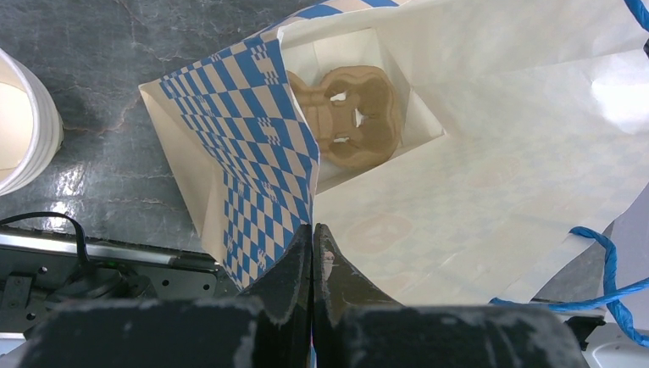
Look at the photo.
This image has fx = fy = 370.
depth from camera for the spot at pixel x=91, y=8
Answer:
31.1 cm.
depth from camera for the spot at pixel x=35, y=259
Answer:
30.3 cm.
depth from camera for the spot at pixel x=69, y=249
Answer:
31.7 cm.
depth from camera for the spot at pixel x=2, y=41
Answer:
28.7 cm.
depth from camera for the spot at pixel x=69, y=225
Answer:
31.8 cm.
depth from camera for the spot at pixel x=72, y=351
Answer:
3.0 cm.
